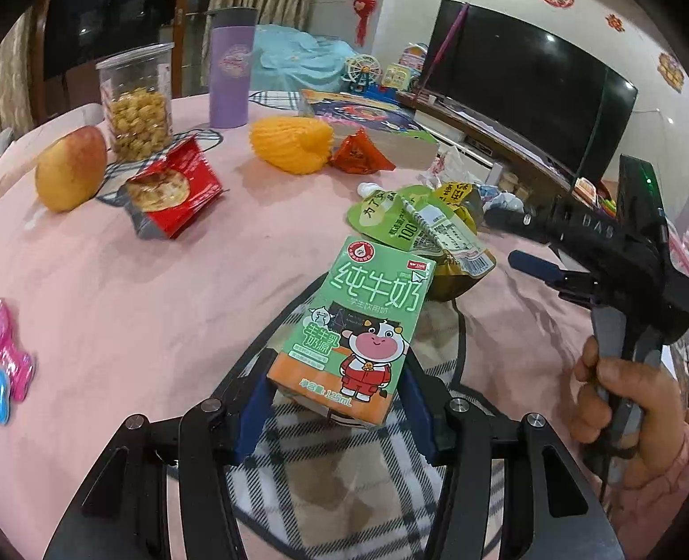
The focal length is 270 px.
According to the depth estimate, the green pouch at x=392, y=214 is 8.2 inches from the camera.
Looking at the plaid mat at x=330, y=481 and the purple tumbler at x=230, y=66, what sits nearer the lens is the plaid mat.
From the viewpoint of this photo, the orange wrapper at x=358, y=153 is 10.3 inches away.
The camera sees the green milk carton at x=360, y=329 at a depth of 4.1 inches.
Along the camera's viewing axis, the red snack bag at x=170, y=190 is 6.1 inches out.
